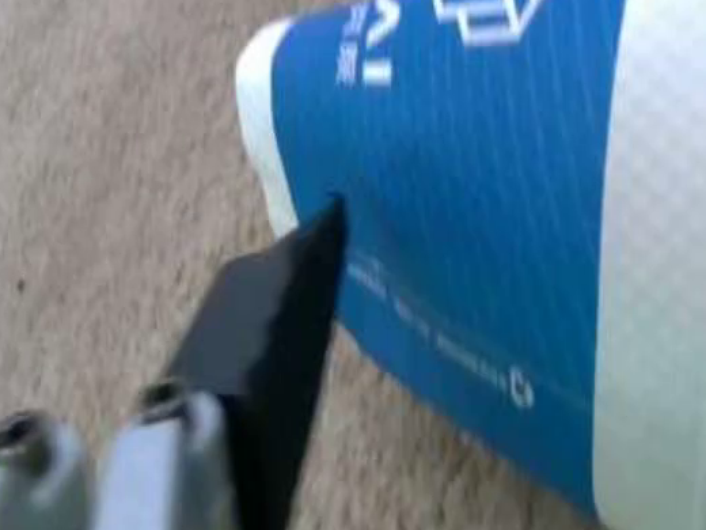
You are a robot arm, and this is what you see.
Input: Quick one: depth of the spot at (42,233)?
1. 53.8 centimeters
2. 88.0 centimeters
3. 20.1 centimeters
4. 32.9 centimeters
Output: 4
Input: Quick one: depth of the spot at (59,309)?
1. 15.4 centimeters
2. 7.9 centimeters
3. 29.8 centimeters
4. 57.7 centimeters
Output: 3
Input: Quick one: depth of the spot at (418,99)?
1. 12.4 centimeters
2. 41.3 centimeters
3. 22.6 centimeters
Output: 1
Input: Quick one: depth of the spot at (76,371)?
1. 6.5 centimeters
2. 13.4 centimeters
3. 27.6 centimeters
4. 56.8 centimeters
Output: 3
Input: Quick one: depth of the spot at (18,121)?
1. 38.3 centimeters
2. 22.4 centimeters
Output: 1
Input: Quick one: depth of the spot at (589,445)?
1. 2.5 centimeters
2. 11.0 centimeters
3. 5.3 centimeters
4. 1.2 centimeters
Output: 2
